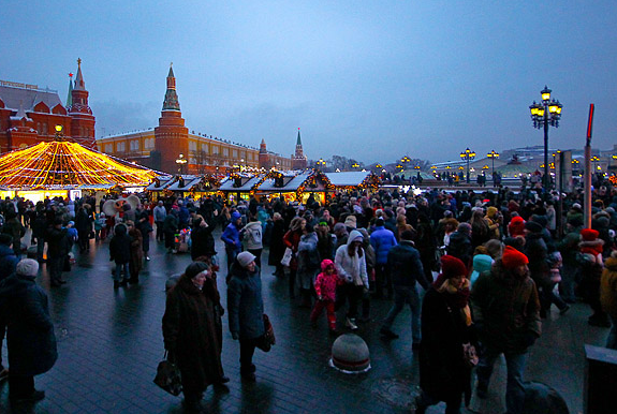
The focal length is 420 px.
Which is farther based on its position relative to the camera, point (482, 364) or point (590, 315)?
point (590, 315)

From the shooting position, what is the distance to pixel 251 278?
487 cm

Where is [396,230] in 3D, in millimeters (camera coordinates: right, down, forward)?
(2019, 532, 10053)

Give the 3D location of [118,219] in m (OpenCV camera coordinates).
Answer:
(-6.21, 0.41, 13.02)

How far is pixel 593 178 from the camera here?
115 ft

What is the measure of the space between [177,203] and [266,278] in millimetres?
8902

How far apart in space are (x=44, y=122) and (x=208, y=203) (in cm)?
5393

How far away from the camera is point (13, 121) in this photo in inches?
2030

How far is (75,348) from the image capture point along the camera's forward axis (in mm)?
5605

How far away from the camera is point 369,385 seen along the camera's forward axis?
15.9ft

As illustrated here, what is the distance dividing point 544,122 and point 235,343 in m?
16.6

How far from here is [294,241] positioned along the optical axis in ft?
27.3

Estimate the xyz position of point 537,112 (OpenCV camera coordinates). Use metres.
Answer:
(9.74, -4.12, 18.87)

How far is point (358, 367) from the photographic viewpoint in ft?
16.9

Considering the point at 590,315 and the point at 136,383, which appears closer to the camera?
the point at 136,383

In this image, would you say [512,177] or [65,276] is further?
[512,177]

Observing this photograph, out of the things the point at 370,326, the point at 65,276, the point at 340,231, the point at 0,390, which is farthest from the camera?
the point at 65,276

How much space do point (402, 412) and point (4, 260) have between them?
4.79 m

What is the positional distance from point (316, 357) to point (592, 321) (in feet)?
14.7

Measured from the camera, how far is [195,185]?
2394 centimetres

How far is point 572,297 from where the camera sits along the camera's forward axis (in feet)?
26.5

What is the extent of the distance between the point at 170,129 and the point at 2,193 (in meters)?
48.8

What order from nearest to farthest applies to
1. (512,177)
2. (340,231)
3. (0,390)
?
(0,390) < (340,231) < (512,177)
